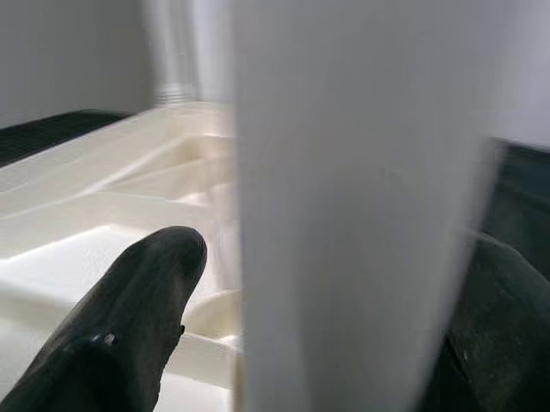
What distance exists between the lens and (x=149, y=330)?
6.4cm

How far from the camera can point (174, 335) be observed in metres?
0.08

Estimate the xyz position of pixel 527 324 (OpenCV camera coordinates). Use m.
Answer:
(0.044, 0.021, 0.060)

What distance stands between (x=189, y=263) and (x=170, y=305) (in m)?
0.01

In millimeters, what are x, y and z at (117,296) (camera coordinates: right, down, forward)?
(-28, 17, 61)

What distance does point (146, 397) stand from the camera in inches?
2.44

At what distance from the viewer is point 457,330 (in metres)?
0.07

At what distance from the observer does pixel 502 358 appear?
0.06 m

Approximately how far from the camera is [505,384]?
62mm

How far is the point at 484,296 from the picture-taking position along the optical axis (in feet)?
0.23

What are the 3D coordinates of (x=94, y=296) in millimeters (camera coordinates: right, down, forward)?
(-32, 17, 62)

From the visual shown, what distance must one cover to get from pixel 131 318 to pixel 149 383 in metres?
0.01

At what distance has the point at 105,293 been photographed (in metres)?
0.06

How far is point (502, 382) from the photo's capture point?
0.206 feet
